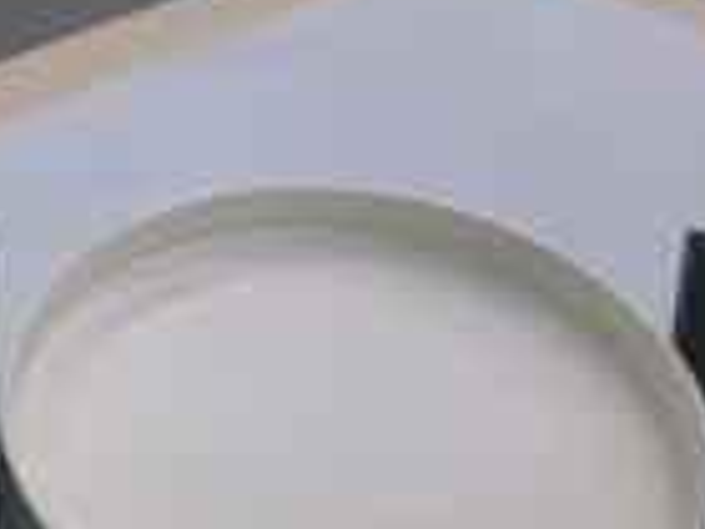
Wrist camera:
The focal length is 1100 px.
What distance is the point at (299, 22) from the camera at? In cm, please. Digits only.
55.9
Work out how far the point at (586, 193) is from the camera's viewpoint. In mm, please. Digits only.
465
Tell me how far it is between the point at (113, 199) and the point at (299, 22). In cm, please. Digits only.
18.4
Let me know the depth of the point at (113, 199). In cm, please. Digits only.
41.8
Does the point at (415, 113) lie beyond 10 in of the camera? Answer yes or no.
yes
